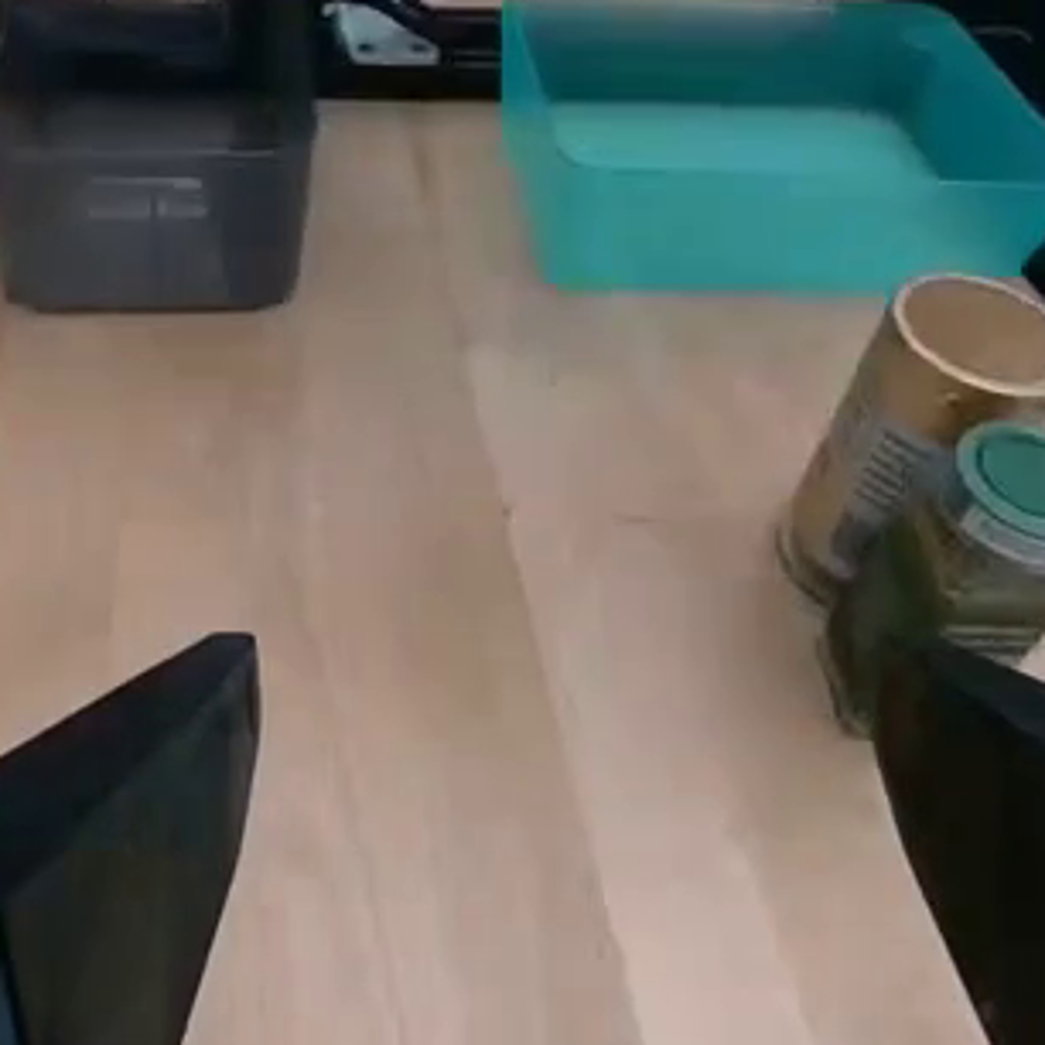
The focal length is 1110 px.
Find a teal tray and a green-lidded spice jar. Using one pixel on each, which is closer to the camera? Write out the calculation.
Teal tray: pixel (776, 145), depth ≈ 62.1 cm
Green-lidded spice jar: pixel (968, 578), depth ≈ 30.5 cm
Compare the depths: 30.5 < 62.1
Closer: green-lidded spice jar
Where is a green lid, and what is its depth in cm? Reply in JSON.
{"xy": [1036, 483], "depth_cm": 29.9}
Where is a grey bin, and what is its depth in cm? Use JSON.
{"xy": [210, 192], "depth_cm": 41.6}
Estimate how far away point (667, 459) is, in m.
0.444
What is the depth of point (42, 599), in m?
0.367
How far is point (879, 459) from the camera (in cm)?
35.2
